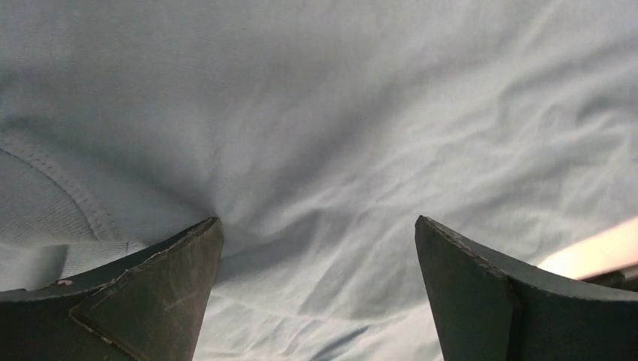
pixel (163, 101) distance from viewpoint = 121 millimetres
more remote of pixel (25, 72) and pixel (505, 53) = pixel (505, 53)
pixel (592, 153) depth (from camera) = 216 millimetres
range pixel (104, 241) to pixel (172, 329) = 63 millimetres
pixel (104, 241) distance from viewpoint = 138 millimetres
